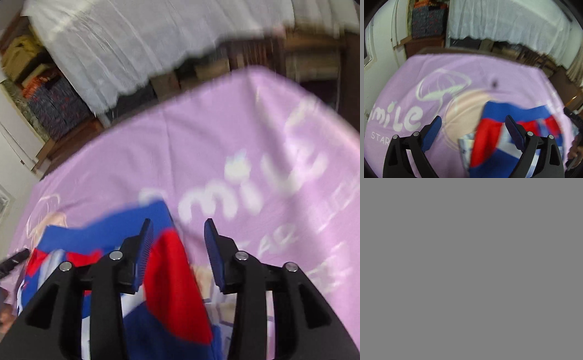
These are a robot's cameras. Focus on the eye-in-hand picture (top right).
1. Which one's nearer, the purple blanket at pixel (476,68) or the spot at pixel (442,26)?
purple blanket at pixel (476,68)
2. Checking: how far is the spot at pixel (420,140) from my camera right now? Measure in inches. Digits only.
2
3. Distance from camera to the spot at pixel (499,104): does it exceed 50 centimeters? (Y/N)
N
